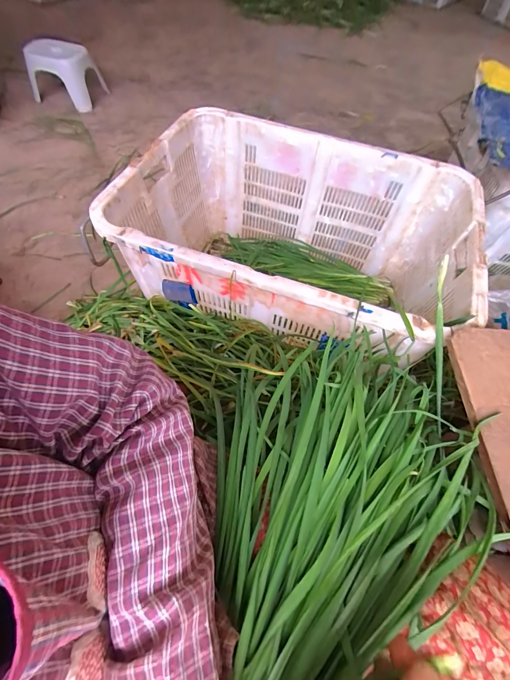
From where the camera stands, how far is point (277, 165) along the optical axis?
78.1 cm

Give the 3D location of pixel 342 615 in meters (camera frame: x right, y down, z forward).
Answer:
(0.070, 0.220, 0.240)

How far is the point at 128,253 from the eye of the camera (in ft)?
1.802

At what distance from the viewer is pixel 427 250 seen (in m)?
0.765

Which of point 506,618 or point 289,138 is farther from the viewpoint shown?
point 289,138

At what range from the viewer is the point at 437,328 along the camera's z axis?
1.420ft

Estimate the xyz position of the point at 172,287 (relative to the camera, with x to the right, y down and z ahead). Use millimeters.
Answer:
(-161, -103, 584)

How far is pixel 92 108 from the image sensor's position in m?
1.263

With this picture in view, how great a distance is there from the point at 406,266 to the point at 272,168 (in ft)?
1.496

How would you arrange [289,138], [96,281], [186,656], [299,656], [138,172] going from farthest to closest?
[96,281], [289,138], [138,172], [299,656], [186,656]

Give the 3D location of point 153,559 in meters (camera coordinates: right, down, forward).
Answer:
(-0.073, 0.158, 0.216)

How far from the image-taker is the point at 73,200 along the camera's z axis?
101.2 cm

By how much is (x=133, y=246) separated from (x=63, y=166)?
90.8 cm

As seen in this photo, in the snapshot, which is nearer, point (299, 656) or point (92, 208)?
point (299, 656)

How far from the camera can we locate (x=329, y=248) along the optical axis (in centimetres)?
91.8

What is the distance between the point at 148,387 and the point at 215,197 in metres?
0.772

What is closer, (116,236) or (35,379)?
(35,379)

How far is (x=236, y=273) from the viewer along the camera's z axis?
18.65 inches

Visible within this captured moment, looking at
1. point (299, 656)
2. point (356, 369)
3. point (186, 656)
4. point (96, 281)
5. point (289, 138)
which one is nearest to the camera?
point (186, 656)

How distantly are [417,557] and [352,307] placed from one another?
305 mm

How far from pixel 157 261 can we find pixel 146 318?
0.125m

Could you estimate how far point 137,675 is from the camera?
0.185 m

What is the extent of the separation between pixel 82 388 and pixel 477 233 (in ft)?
2.207
